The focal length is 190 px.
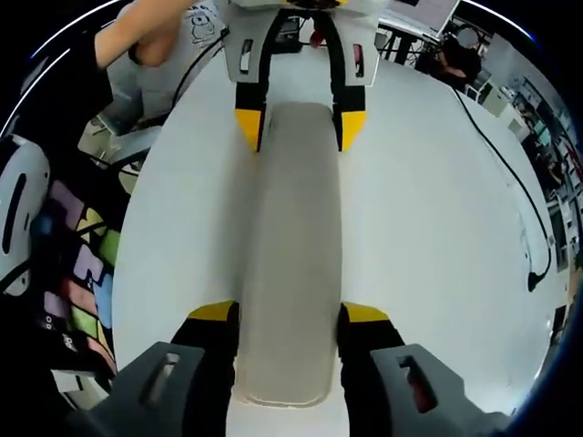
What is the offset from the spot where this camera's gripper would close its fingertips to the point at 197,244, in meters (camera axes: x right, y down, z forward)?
(-0.083, -0.035, 0.010)

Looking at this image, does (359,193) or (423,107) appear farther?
(423,107)

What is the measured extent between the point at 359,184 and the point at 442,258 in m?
0.105

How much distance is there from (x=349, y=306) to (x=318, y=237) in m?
0.044

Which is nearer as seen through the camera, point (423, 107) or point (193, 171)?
point (193, 171)

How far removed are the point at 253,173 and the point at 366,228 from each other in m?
0.104

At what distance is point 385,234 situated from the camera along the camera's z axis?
0.141 metres

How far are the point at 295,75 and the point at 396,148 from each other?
0.186m

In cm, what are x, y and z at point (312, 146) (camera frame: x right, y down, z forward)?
(1.8, -5.3, 13.3)

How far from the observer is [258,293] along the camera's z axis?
0.094 metres

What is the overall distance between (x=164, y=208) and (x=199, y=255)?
0.060 metres

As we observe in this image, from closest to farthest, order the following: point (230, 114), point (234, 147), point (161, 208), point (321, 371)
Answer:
point (321, 371) < point (161, 208) < point (234, 147) < point (230, 114)

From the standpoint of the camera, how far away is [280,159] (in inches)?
5.03

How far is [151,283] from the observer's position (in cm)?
12.3

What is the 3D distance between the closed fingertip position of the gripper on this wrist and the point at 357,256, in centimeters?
4.8

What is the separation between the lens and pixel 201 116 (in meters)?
0.196

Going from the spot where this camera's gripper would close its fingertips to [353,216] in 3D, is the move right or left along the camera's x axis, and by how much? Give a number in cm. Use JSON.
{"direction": "right", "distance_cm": 4.0}

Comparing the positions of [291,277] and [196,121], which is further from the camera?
[196,121]

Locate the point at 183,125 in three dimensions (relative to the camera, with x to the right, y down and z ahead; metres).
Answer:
(-0.129, -0.115, 0.191)

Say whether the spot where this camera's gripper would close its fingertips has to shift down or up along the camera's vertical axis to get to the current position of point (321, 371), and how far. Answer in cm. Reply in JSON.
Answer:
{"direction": "down", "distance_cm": 2.2}

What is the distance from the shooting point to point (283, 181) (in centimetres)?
12.1

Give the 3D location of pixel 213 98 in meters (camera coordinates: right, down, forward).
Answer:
(-0.102, -0.163, 0.211)

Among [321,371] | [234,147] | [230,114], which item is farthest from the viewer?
[230,114]

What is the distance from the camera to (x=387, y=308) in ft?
0.390

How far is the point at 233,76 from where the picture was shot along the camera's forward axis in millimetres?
104

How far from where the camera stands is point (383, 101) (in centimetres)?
21.3

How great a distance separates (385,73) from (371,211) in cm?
32.2
